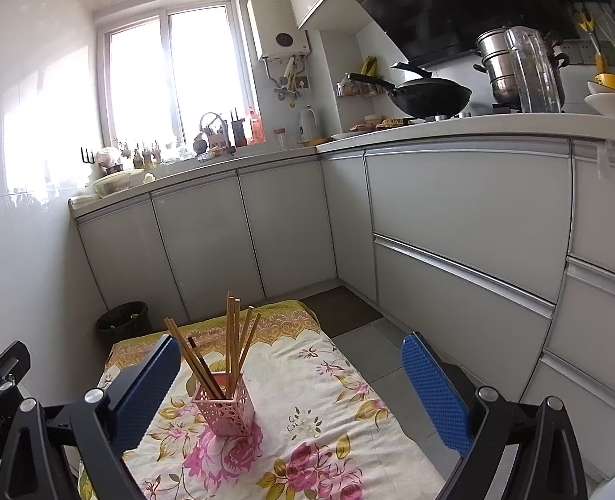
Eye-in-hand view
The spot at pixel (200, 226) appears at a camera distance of 116.7 centimetres.
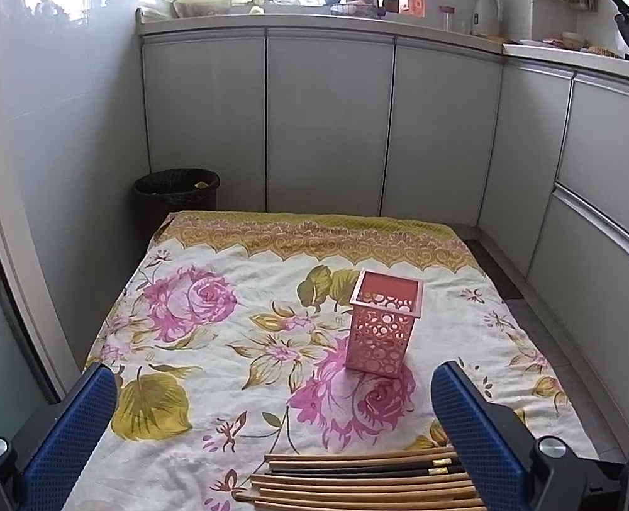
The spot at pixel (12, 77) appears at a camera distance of 45.3 centimetres.
